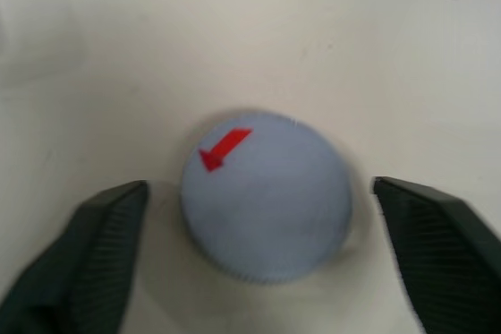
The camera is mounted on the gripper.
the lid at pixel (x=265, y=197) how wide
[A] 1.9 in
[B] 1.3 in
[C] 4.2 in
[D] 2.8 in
A
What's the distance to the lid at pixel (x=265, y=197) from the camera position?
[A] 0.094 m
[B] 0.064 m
A
